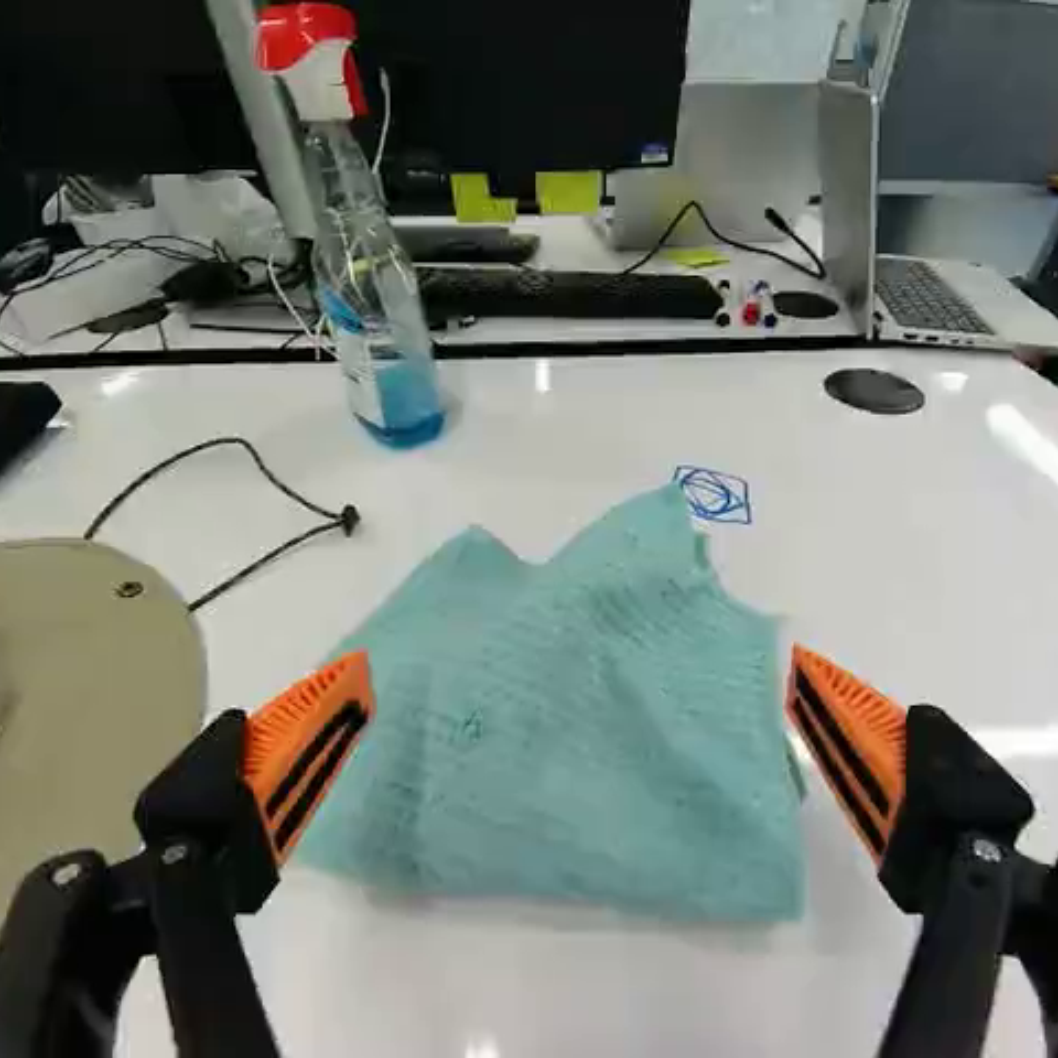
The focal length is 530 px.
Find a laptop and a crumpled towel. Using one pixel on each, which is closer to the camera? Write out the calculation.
Laptop: pixel (929, 274), depth ≈ 71.4 cm
Crumpled towel: pixel (565, 739), depth ≈ 22.0 cm
Depths: 22.0 < 71.4
Closer: crumpled towel
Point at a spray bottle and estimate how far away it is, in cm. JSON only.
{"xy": [373, 298], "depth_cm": 35.2}
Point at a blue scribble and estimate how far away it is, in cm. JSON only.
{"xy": [713, 497], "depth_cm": 38.8}
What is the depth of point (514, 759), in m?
0.214
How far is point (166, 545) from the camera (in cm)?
34.5
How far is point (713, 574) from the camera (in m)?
0.320
